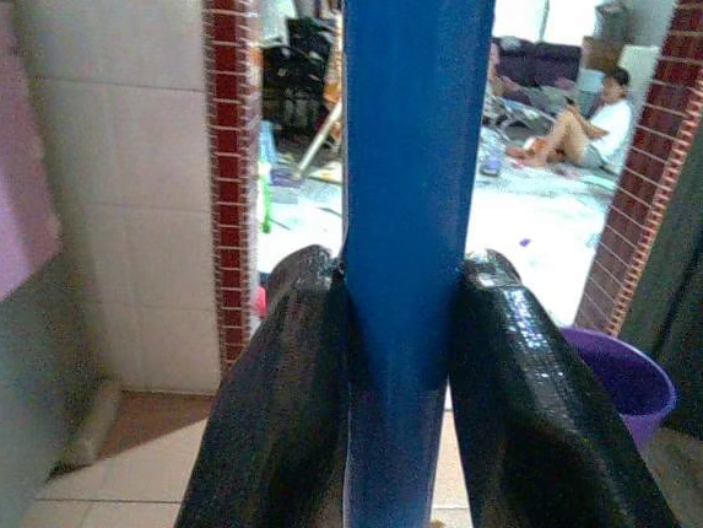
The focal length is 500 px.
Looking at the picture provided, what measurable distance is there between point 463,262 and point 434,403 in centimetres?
2.8

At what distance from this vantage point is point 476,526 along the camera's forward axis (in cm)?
7.5

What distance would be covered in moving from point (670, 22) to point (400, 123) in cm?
129.0

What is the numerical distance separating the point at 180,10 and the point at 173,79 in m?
0.118

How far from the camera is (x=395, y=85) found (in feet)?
0.215

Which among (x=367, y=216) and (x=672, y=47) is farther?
(x=672, y=47)

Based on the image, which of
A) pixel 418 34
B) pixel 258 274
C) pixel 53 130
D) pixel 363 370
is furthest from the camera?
pixel 258 274

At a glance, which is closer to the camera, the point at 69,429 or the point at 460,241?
the point at 460,241

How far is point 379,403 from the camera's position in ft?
0.291

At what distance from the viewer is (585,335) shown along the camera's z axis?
1089mm

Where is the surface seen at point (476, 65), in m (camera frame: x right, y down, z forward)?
(0.017, -0.027, 0.067)

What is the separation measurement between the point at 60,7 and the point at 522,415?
106.8 cm

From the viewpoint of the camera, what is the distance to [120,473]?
1.052 m

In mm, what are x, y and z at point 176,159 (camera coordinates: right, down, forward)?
(-344, -206, 979)

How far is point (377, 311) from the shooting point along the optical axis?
80mm

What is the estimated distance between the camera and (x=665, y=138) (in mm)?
1044

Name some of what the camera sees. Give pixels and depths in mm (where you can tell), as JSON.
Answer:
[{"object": "blue broom handle", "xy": [407, 143], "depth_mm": 68}, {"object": "person", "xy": [585, 124]}]

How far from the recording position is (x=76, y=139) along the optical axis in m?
0.966
